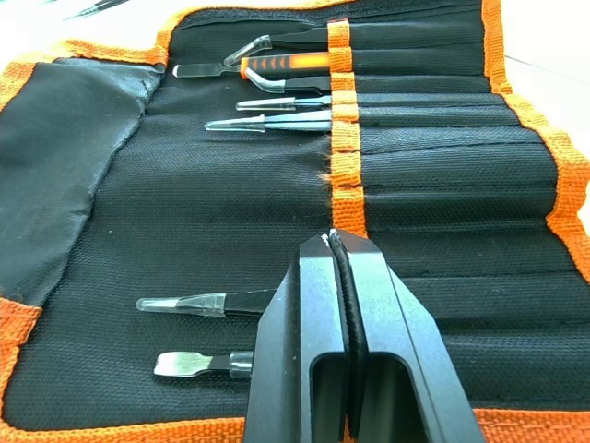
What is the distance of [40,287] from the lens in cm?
10.7

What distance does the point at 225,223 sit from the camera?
0.121 metres

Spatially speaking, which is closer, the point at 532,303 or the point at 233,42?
the point at 532,303

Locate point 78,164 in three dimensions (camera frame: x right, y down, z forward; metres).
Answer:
(-0.083, -0.021, 0.138)

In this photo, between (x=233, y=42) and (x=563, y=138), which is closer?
(x=563, y=138)

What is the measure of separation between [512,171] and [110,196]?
0.456 feet

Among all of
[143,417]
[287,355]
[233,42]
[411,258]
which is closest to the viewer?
[287,355]

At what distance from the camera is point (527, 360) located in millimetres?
90

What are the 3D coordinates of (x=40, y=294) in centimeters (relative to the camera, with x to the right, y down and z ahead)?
(-7.6, 2.2, 10.6)

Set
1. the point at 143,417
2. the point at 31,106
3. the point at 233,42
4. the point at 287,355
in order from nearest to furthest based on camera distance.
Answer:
the point at 287,355 < the point at 143,417 < the point at 31,106 < the point at 233,42

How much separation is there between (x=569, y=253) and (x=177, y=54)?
191 mm

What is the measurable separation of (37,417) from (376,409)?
83mm

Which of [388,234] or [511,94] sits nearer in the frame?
[388,234]

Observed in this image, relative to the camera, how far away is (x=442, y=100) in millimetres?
154

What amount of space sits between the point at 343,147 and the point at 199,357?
3.33 inches

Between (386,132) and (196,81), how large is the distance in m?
0.099

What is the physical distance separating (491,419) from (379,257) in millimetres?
46

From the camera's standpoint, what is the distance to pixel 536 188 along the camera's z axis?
0.114 m

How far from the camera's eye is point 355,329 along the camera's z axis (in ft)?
0.210

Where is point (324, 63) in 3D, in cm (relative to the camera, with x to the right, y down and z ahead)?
(1.4, -7.4, 17.1)

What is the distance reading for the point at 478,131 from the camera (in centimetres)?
13.3

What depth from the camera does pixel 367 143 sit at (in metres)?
0.135

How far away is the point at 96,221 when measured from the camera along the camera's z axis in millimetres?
126
